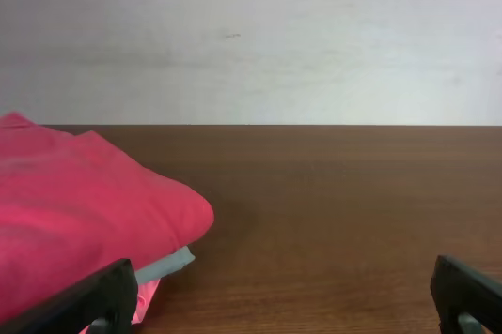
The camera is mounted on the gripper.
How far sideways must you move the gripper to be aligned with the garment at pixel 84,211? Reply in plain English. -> Roughly 14 centimeters to the left for the garment at pixel 84,211.
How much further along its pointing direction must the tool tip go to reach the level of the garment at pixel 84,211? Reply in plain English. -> Something like 10 centimeters.
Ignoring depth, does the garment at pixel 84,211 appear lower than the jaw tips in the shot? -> No.
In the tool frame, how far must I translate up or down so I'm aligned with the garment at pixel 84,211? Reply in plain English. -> The up/down move of the end effector in its own frame that lines it up with the garment at pixel 84,211 is 5 centimeters down.
